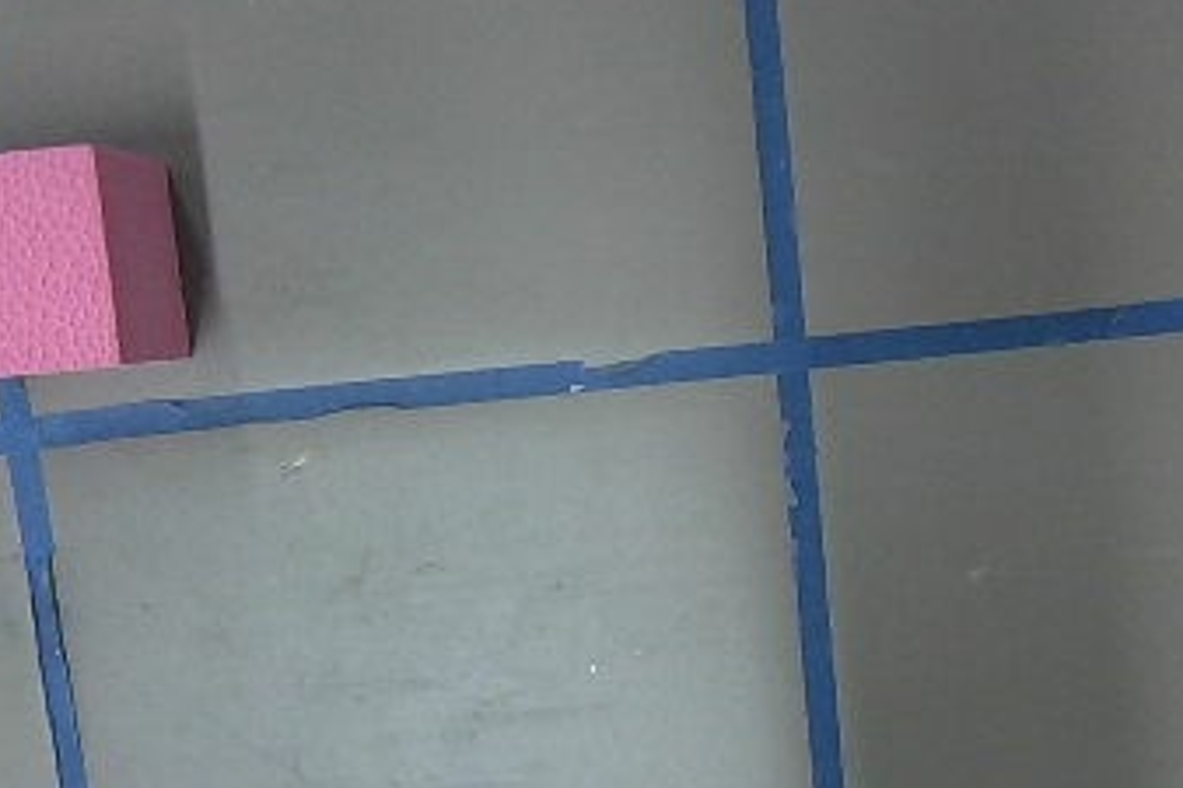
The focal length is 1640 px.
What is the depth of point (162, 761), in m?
0.52
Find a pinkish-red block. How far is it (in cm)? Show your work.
Pixel: (33, 260)
Edges: (21, 153), (43, 373)
Size in the image = √((43 - 21)² + (373 - 153)²) = 221 px
Real size ≈ 5.8 cm
Depth = focal length · real size / size in the image = 1640 · 5.8 / 221 = 43.0 cm
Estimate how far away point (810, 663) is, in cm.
51.5
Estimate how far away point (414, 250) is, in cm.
49.7
